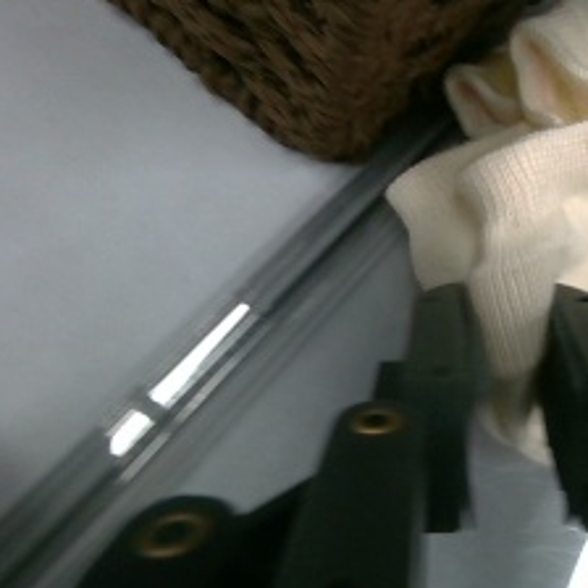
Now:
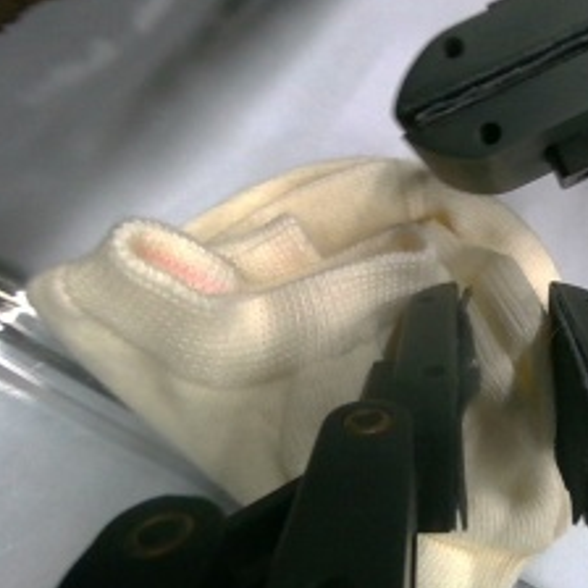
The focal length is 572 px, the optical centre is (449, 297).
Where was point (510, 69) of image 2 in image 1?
moved
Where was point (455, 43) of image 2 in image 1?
moved
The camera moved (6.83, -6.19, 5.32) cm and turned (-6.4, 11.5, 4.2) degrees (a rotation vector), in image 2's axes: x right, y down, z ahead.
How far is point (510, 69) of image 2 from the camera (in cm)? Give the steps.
In image 1: it moved, so can't triangulate
Estimated depth ≈ 7.5 cm
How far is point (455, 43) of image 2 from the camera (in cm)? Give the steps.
In image 1: it moved, so can't triangulate
Estimated depth ≈ 7.7 cm
